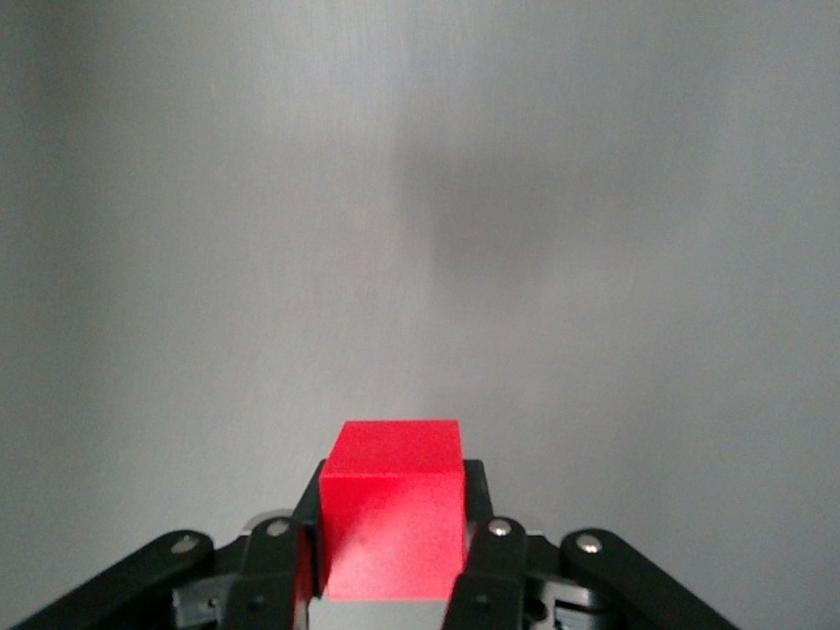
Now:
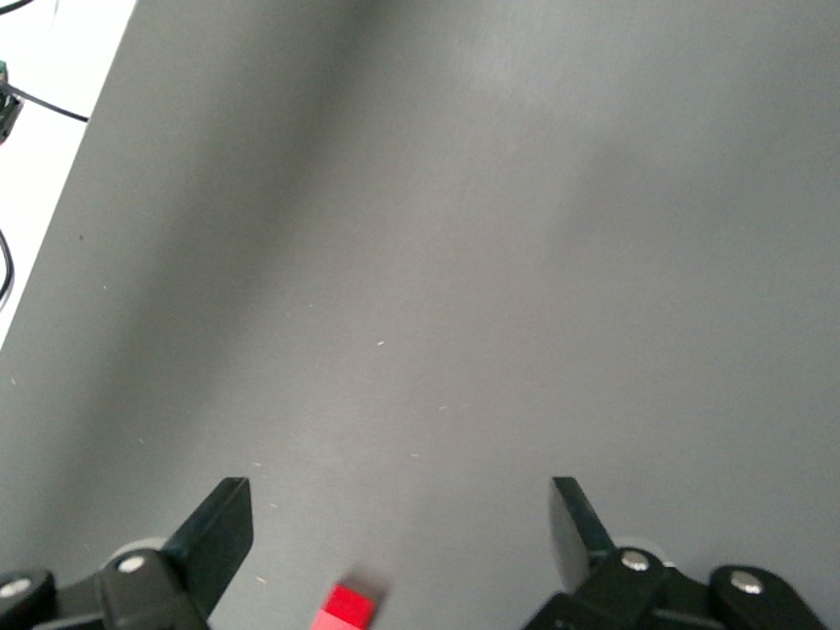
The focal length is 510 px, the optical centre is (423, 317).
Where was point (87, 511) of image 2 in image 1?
out of view
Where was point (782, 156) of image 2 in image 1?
[743, 101]
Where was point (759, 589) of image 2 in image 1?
on the gripper
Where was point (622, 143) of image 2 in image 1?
[514, 158]
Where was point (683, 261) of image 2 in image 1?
[654, 294]
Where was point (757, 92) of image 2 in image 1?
[679, 19]
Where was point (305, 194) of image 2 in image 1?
[101, 381]
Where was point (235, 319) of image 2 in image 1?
[83, 575]
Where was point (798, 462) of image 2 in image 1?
out of view
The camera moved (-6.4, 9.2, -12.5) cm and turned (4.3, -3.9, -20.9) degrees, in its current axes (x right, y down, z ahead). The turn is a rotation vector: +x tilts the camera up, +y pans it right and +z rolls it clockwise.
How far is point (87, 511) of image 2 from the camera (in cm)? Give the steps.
Match in image 1: out of view, so can't triangulate
Depth by eye ~ 44.7 cm
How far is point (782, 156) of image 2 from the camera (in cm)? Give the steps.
Match in image 1: (743, 101)
Lens distortion: small
Without the rotation = (743, 101) rotated by (-4.3, 3.9, 20.9) degrees = (838, 271)
Parallax in y = 271 - 156 = 115 px
Pixels from centre = 271 - 317 = -46 px
Depth = (focal length * move down - pixels from centre * move ahead) / parallax = (510 * 9.2 - (-46) * (-12.5)) / 115 = (4692 - 575) / 115 = 4117 / 115 = 35.8 cm
